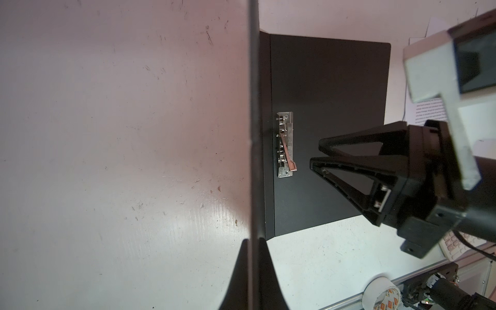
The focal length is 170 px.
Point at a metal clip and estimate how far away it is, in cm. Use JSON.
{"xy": [286, 166], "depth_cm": 28.9}
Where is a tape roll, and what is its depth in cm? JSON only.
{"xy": [381, 297], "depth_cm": 40.7}
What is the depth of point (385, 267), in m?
0.415
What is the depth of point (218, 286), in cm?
29.5
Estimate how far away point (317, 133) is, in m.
0.298
